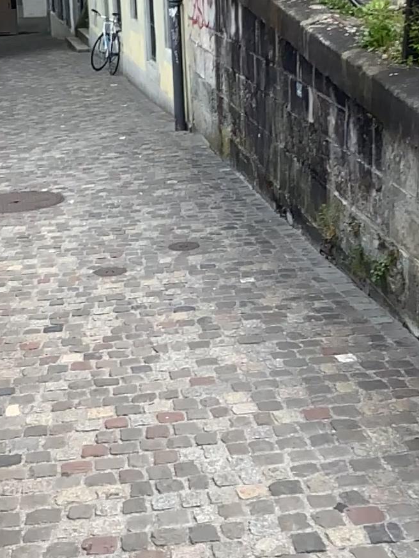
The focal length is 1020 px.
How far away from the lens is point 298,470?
3.28m

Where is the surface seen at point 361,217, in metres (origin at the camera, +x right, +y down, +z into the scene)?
(0.72, -0.29, 4.88)

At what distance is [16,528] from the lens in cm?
301

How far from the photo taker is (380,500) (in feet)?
10.1

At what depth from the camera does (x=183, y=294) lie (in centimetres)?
494

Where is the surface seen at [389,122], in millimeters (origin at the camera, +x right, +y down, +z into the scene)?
(740, -647, 4214)

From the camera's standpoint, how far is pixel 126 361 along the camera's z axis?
13.9ft

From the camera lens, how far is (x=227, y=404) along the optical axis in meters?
3.81

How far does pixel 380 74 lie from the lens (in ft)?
14.1

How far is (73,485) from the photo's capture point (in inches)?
128

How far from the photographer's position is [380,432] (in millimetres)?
3511
